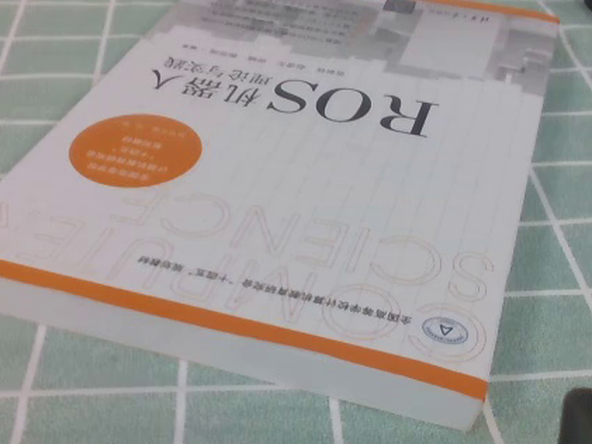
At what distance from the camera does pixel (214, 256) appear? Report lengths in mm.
Looks like 296 mm.
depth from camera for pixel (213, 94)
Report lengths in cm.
Estimated at 38.1 cm.
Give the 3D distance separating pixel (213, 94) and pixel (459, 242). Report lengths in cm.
13.8 cm or so.
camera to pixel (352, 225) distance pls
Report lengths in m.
I'd estimate 0.311 m.
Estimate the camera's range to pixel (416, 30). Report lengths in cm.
Close to 43.3 cm.
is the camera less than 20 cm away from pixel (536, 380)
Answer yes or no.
No.
